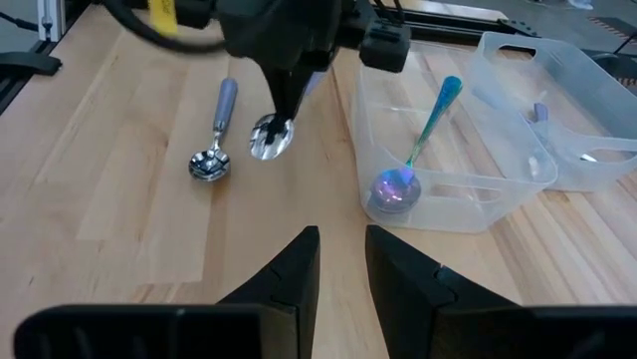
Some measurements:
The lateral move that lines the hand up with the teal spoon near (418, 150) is 10.0 cm to the right.
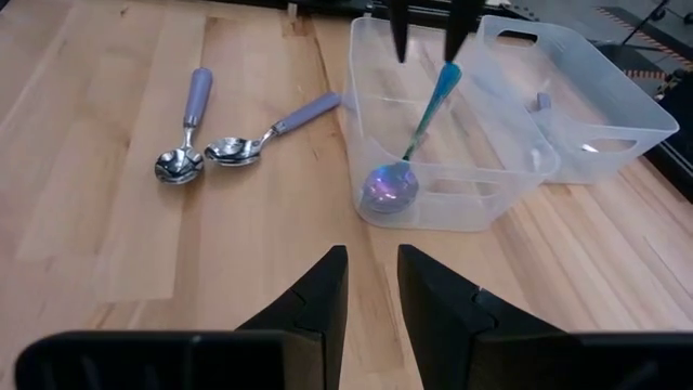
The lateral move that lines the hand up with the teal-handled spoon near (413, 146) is 5.7 cm to the right.
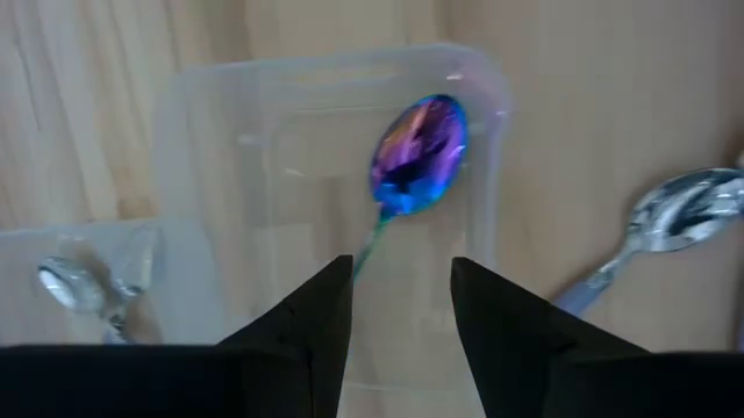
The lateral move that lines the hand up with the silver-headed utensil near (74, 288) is 21.5 cm to the left.
